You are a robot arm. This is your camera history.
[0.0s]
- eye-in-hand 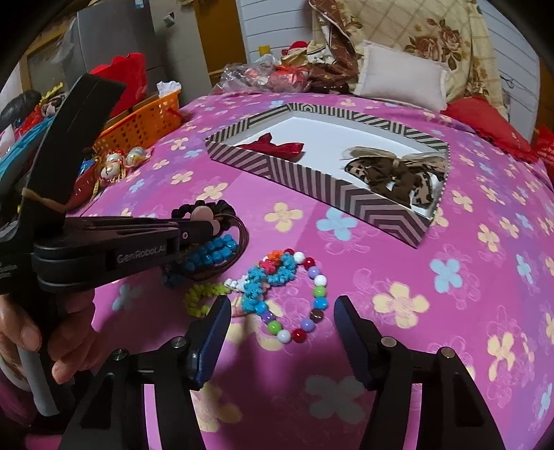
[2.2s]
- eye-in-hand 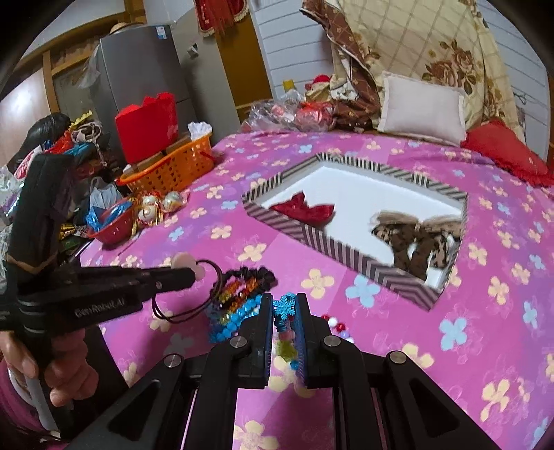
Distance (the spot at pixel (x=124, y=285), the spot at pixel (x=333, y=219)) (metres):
0.288
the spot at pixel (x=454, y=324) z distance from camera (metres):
0.155
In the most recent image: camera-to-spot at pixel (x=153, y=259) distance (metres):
0.350
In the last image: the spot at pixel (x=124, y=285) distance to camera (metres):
0.099
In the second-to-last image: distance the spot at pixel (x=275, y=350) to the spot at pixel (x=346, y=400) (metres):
0.060
